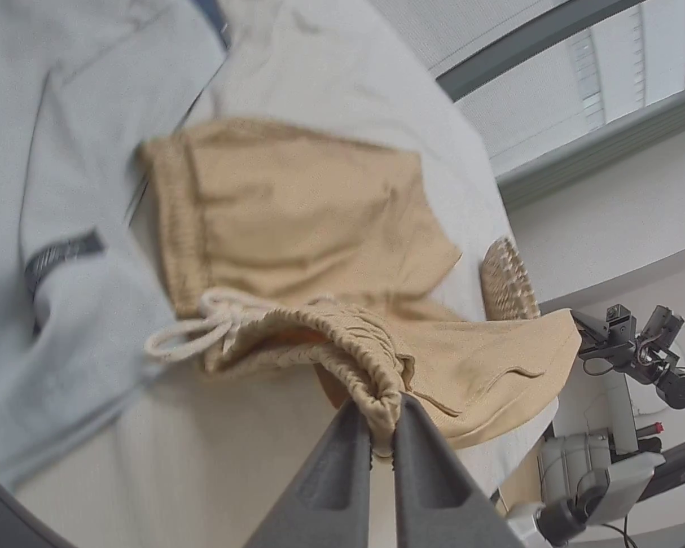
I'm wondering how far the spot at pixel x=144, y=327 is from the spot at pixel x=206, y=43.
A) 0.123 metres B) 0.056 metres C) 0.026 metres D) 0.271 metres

D

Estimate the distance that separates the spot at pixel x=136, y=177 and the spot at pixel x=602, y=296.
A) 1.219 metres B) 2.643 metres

B

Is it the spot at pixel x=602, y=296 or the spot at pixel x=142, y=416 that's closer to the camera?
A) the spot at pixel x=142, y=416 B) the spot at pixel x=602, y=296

A

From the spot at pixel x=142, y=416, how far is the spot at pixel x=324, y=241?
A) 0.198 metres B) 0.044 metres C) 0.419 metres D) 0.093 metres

A

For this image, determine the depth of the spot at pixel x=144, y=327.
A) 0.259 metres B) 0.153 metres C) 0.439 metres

B

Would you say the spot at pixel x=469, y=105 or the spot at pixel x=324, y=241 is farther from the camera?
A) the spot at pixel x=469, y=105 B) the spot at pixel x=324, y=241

A

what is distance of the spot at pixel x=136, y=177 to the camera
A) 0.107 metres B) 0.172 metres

B

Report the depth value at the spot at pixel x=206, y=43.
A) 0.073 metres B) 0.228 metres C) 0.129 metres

B

